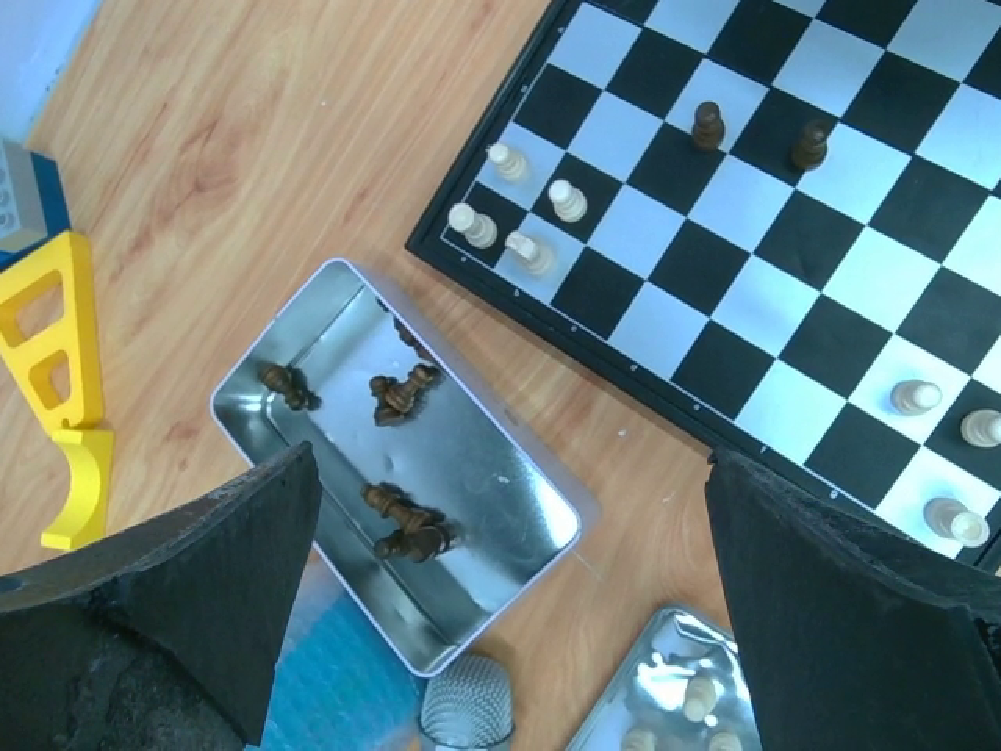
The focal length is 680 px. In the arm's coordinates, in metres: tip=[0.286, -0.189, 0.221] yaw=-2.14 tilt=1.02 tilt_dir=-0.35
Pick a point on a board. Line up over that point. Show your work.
Board: pixel (762, 288)
Spot straight below the gripper: (644, 451)
Gap right in the picture ≈ 0.058 m
Gap up in the picture ≈ 0.076 m
Picture right, in the arm's axes = (cos(yaw), sin(yaw)) = (cos(-2.14), sin(-2.14)) = (-0.539, -0.842)
Picture up, in the arm's axes = (-sin(yaw), cos(yaw)) = (0.842, -0.539)
Move = gap right × picture right + gap up × picture up = 0.058 × (-0.539, -0.842) + 0.076 × (0.842, -0.539) = (0.033, -0.090) m
Goal = tip + move = (0.286, -0.189) + (0.033, -0.090) = (0.319, -0.279) m
Length of the move = √(0.033² + (-0.090)²) = 0.096 m
Lined up to begin with (within 0.02 m)? 0.096 ≥ 0.02, so no
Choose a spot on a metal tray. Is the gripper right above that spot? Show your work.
Metal tray: pixel (463, 457)
Spot straight below the gripper: (644, 451)
Gap right in the picture ≈ -0.098 m
Gap up in the picture ≈ -0.005 m
Picture right, in the arm's axes = (cos(yaw), sin(yaw)) = (cos(-2.14), sin(-2.14)) = (-0.539, -0.842)
Picture up, in the arm's axes = (-sin(yaw), cos(yaw)) = (0.842, -0.539)
Move = gap right × picture right + gap up × picture up = -0.098 × (-0.539, -0.842) + (-0.005) × (0.842, -0.539) = (0.049, 0.085) m
Goal = tip + move = (0.286, -0.189) + (0.049, 0.085) = (0.335, -0.104) m
Length of the move = √(0.049² + 0.085²) = 0.098 m
Lined up (within 0.02 m)? 0.098 ≥ 0.02, so no
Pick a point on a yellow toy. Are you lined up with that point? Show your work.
Yellow toy: pixel (57, 266)
Spot straight below the gripper: (644, 451)
Gap right in the picture ≈ -0.382 m
Gap up in the picture ≈ 0.116 m
Picture right, in the arm's axes = (cos(yaw), sin(yaw)) = (cos(-2.14), sin(-2.14)) = (-0.539, -0.842)
Picture up, in the arm's axes = (-sin(yaw), cos(yaw)) = (0.842, -0.539)
Move = gap right × picture right + gap up × picture up = -0.382 × (-0.539, -0.842) + 0.116 × (0.842, -0.539) = (0.304, 0.259) m
Goal = tip + move = (0.286, -0.189) + (0.304, 0.259) = (0.590, 0.070) m
Length of the move = √(0.304² + 0.259²) = 0.399 m
Lined up (within 0.02 m)? 0.399 ≥ 0.02, so no
